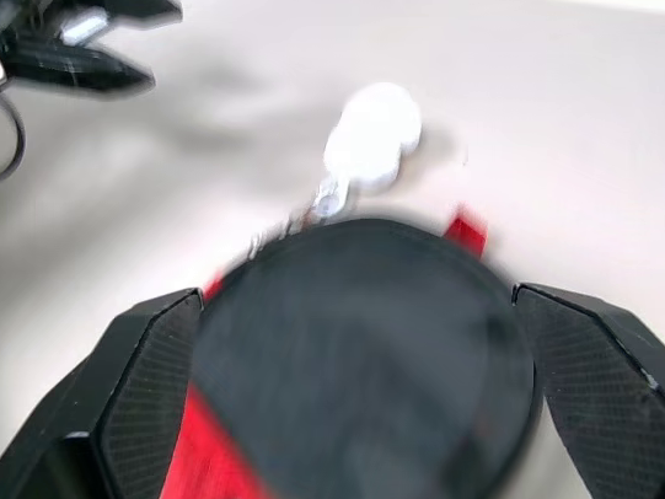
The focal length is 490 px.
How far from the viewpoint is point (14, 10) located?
24.3 centimetres

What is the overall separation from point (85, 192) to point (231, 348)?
0.229m

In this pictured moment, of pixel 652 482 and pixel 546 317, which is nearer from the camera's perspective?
pixel 652 482

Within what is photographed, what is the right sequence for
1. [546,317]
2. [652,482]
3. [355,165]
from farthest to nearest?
[355,165], [546,317], [652,482]

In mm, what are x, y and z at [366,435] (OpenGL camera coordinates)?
(15, -85, -221)

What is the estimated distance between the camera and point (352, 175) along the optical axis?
31.8cm

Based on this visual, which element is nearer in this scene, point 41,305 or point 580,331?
point 580,331

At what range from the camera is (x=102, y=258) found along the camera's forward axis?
34.3 cm

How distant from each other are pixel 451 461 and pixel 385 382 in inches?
1.75

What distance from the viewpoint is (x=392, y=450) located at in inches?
8.48

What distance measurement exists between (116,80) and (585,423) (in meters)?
0.272

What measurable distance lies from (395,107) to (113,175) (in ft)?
0.784

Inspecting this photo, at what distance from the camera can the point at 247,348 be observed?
0.254m

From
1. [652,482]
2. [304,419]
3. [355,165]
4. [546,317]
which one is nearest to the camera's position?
[652,482]

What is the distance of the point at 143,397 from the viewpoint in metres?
0.069

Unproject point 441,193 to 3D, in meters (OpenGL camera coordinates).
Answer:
(0.070, 0.036, -0.319)

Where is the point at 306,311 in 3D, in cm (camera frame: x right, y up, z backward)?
(-1.4, -3.3, -26.1)

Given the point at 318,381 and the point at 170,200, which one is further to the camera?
the point at 170,200

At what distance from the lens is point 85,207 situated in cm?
38.3

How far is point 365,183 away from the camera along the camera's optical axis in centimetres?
31.7

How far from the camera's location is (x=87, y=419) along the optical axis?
0.189 ft

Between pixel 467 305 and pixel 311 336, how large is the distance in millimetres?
80

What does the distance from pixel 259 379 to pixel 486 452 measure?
0.360 feet
